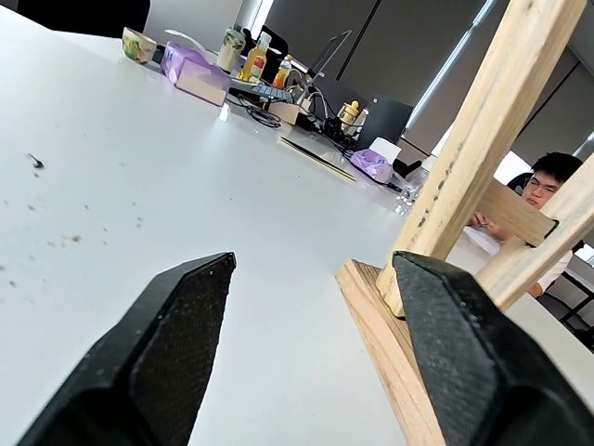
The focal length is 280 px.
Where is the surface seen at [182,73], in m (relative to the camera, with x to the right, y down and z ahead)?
(-0.226, -0.303, 0.513)

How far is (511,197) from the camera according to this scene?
20.5cm

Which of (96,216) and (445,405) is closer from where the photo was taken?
(445,405)

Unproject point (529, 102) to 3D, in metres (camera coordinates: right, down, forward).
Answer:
(0.127, -0.079, 0.161)

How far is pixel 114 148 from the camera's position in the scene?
0.784 ft

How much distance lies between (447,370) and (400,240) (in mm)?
160

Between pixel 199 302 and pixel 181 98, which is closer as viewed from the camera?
pixel 199 302

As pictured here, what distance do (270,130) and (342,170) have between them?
0.208 metres

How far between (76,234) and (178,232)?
0.183 feet

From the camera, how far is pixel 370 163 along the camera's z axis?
2.837ft

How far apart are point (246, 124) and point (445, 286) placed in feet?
1.957

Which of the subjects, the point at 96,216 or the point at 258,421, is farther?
the point at 96,216

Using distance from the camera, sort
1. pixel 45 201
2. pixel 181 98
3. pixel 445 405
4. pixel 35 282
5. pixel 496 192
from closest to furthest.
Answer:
1. pixel 445 405
2. pixel 35 282
3. pixel 45 201
4. pixel 496 192
5. pixel 181 98

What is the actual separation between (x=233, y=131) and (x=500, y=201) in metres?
0.426

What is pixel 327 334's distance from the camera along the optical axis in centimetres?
19.1

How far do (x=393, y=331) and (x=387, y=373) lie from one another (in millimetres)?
27

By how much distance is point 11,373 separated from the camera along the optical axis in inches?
3.60

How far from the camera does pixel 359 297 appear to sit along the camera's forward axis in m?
0.225

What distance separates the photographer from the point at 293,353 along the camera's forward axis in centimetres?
16.2

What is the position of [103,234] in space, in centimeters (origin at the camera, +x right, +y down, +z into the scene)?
(-11.5, -0.4, 16.0)

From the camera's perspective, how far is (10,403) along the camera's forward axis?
0.085 metres

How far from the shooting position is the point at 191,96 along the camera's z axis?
54.1 centimetres

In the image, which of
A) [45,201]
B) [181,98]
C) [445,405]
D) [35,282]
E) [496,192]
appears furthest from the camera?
[181,98]
